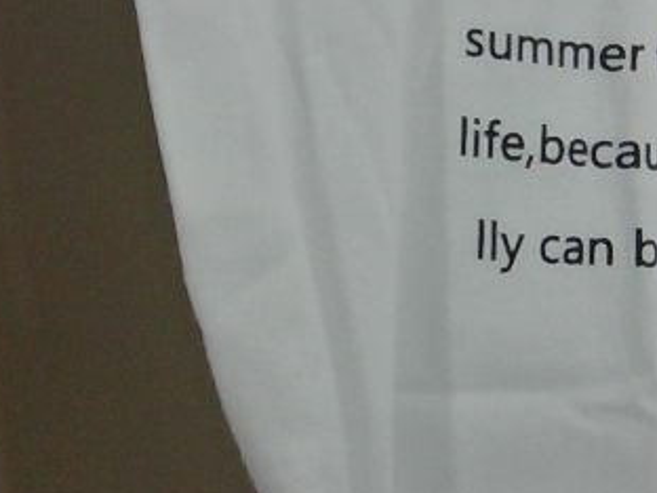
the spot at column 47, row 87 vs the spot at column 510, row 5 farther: spot at column 510, row 5
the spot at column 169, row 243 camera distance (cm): 20
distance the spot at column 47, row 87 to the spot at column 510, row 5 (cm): 10
